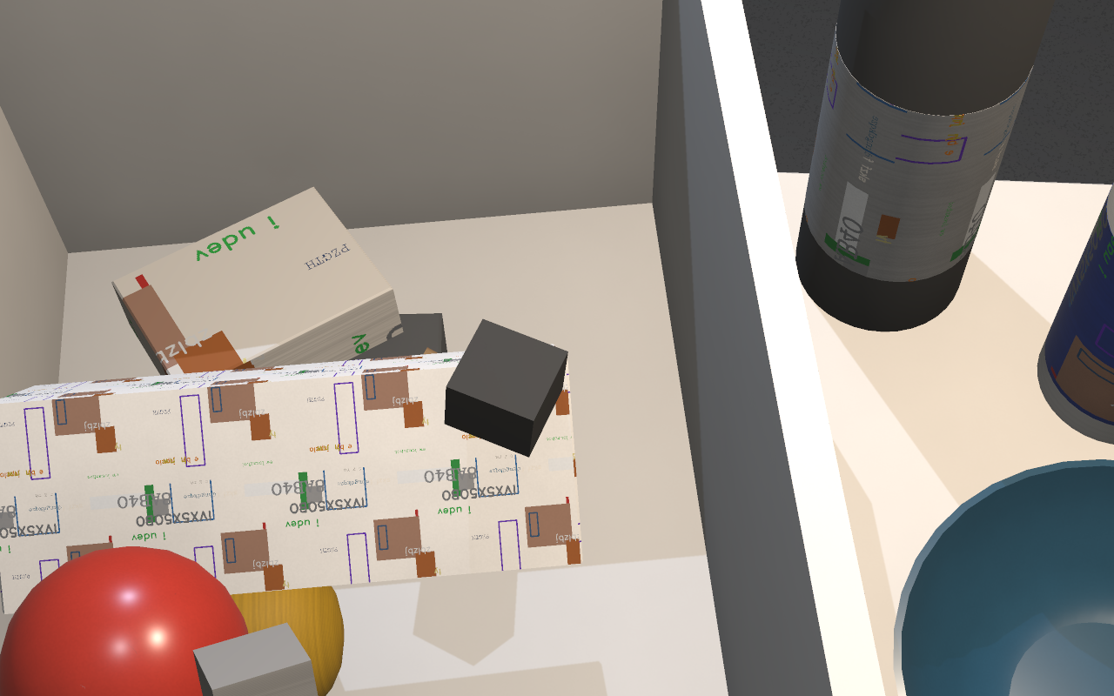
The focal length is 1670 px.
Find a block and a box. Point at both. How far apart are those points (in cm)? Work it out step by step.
Block: pixel (505, 387), depth ~ 53.4 cm
Box: pixel (279, 478), depth ~ 55.9 cm
Gap in the image plane ~ 8.2 cm
Depth gap = 55.9 - 53.4 = 2.5 cm
Straight-line distance = sqrt(gap in the image plane**2 + depth gap**2) = sqrt(8.2**2 + 2.5**2) = 8.6 cm
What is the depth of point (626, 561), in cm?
68.9
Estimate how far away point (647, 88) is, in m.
0.716
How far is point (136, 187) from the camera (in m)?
0.740
